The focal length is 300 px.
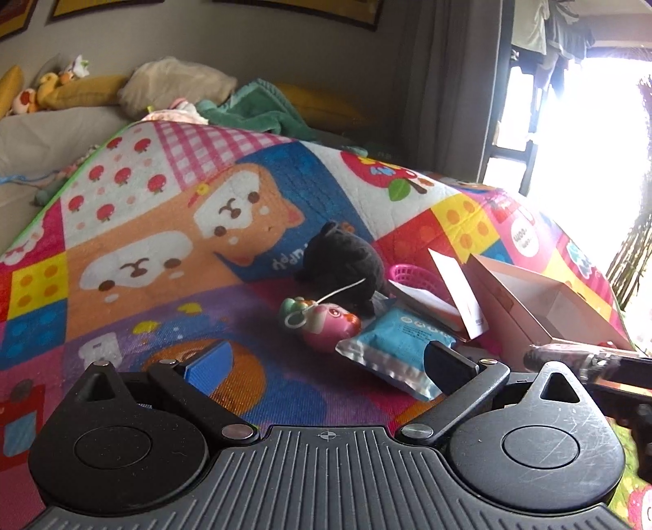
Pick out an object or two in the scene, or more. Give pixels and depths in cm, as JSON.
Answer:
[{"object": "pink squishy toy", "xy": [326, 322], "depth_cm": 21.8}, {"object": "blue wipes packet", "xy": [397, 351], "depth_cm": 19.3}, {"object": "pink basket", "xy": [412, 275], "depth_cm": 35.4}, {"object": "black plush toy", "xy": [340, 261], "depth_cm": 28.4}, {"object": "green towel", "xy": [261, 108], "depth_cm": 79.4}, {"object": "open white cardboard box", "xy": [542, 302], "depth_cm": 38.9}]

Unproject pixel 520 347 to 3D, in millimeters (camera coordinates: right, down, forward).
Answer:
(173, 69, 227)

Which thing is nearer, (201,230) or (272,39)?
(201,230)

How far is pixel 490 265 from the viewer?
371 mm

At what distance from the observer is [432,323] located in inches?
8.79

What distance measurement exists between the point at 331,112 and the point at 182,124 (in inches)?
23.70

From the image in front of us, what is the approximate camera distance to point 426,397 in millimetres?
189

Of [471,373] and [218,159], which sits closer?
[471,373]

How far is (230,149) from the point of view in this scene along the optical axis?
40.4cm

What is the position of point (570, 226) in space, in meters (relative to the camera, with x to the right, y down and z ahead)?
(2.007, -0.352, 1.908)

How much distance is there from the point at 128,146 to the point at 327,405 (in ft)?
1.54

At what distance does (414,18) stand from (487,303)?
1.13m

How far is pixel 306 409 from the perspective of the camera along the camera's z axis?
0.18 metres

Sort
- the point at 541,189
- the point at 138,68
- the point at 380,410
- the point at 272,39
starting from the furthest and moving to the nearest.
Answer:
the point at 541,189 > the point at 272,39 > the point at 138,68 > the point at 380,410

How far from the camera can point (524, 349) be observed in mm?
221

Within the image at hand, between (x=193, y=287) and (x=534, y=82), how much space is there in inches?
91.85

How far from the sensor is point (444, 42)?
0.69 m

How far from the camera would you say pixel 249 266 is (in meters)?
0.35
